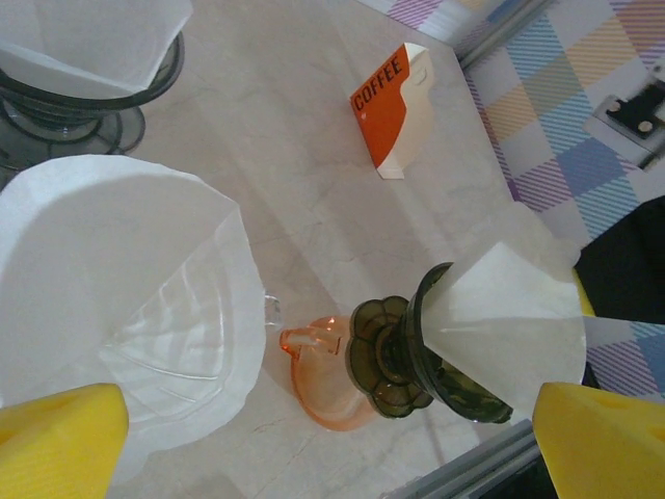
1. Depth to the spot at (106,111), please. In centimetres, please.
approximately 17.6 centimetres
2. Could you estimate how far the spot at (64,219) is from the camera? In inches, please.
approximately 6.1 inches
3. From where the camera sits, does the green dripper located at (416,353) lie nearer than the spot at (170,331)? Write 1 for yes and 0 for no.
0
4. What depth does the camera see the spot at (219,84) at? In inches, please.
approximately 17.5 inches
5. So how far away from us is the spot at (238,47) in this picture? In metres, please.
approximately 0.481 metres
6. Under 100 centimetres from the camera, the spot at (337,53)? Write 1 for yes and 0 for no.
1
